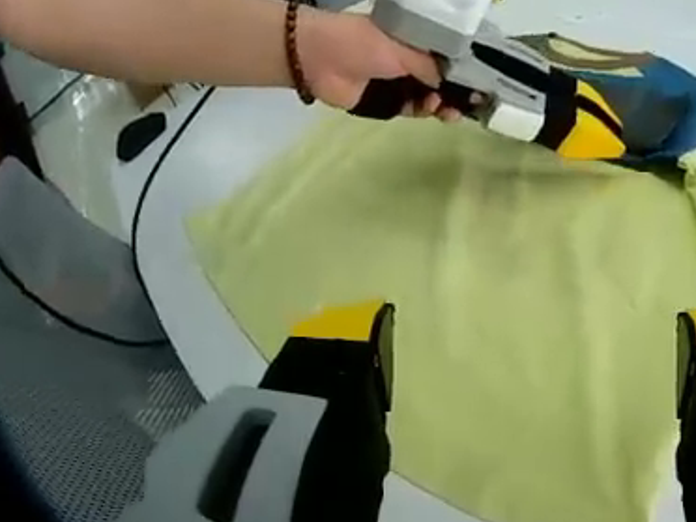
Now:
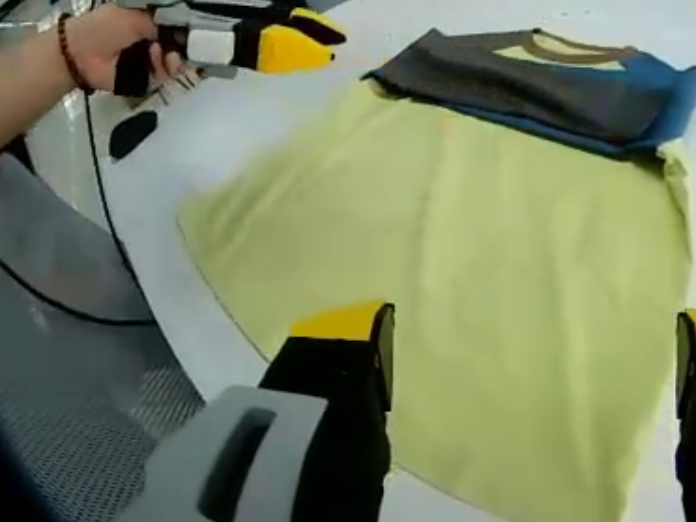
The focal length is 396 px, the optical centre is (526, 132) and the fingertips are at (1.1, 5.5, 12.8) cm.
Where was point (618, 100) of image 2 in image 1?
[637, 108]
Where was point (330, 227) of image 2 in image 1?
[344, 231]
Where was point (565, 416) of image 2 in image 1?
[587, 429]
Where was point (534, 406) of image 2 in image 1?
[554, 419]
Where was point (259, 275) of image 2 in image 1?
[269, 281]
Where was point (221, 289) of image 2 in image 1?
[230, 295]
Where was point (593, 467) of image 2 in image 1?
[615, 483]
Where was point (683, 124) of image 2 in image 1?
out of view
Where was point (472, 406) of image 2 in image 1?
[491, 419]
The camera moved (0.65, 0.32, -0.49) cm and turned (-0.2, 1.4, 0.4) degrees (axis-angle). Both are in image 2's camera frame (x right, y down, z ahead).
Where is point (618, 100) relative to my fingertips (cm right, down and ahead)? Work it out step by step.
Same point in image 1: (637, 108)
Lens distortion: small
Corrected for the turn = (637, 108) rotated by (0.2, -1.4, -0.4) degrees = (626, 106)
Disparity in x = 626 - 618 = 8 px, too small to triangulate
Depth by eye ~ 33.8 cm
Right of the camera ~ 8.0 cm
Down from the camera ~ -2.9 cm
Offset = (right, down, depth) - fingertips = (8.0, -2.9, 33.8) - (1.1, 5.5, 12.8) = (6.9, -8.4, 21.0) cm
Is that point where the fingertips would close? no
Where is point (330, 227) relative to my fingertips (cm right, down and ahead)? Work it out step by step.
Same point in image 1: (344, 231)
Lens distortion: too large to triangulate
Depth by eye ~ 24.0 cm
Right of the camera ~ -13.4 cm
Down from the camera ~ 6.4 cm
Offset = (right, down, depth) - fingertips = (-13.4, 6.4, 24.0) - (1.1, 5.5, 12.8) = (-14.5, 0.9, 11.2) cm
Is that point where the fingertips would close? no
